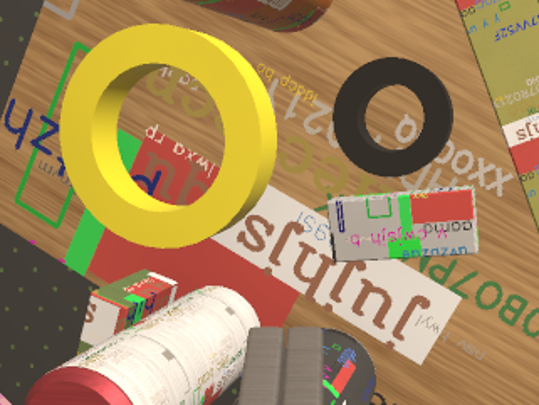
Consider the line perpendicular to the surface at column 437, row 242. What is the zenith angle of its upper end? 0°.
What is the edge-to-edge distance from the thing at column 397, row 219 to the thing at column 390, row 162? 0.9 cm.
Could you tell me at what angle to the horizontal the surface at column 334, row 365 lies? 90°.
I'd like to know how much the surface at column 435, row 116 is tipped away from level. 0°.
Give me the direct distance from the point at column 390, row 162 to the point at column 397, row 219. 2.8 cm.
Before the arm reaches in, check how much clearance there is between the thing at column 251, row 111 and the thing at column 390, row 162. 3.6 cm.
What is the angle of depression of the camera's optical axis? 69°.
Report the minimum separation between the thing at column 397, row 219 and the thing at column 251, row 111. 3.7 cm.
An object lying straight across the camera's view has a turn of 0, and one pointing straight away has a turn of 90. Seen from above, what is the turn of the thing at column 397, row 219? 8°.
